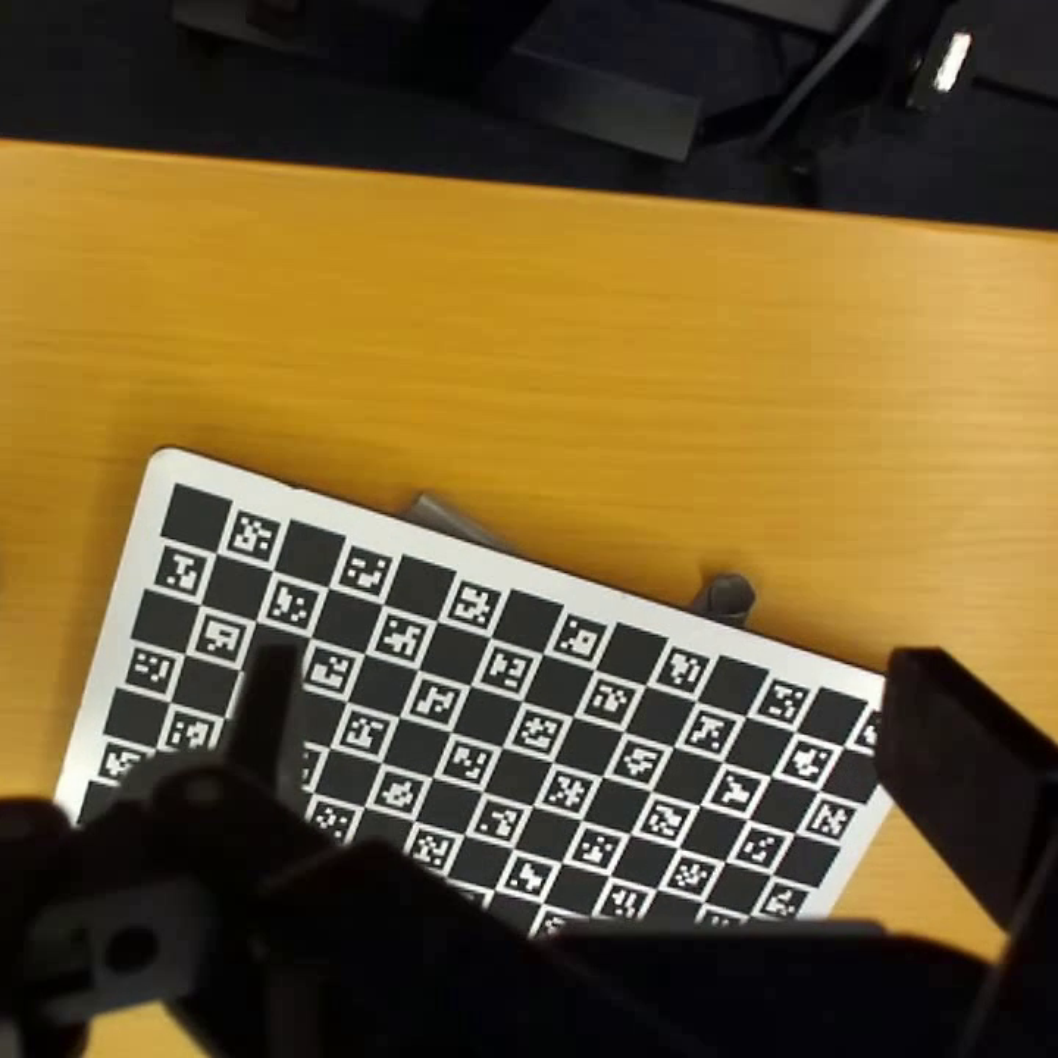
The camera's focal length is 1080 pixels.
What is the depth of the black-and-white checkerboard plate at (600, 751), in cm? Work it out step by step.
Real size ≈ 29.7 cm
Edges: (103, 627), (869, 842)
Size in the image = √((869 − 103)² + (842 − 627)²) = 796 px
Distance from the camera = focal length × real size ÷ size in the image = 1080 × 29.7 ÷ 796 = 40.3 cm
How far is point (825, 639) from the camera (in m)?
0.41
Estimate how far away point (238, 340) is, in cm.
36.6
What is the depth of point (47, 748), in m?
0.41
